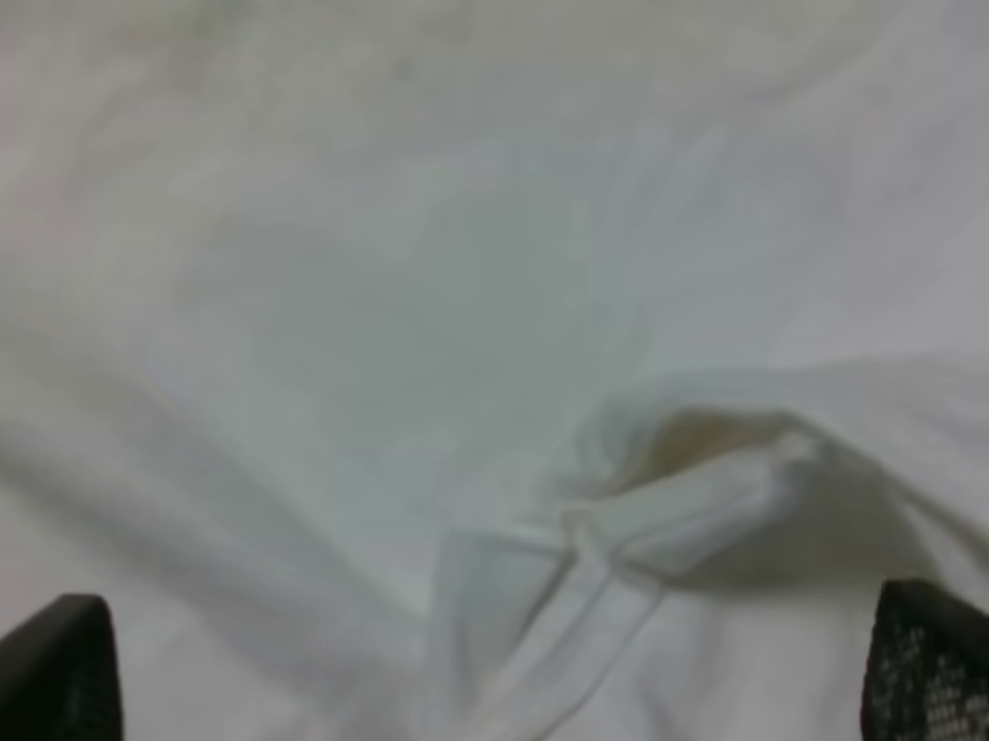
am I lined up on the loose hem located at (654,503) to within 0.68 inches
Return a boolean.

False

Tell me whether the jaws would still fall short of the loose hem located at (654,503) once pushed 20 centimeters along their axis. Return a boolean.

False

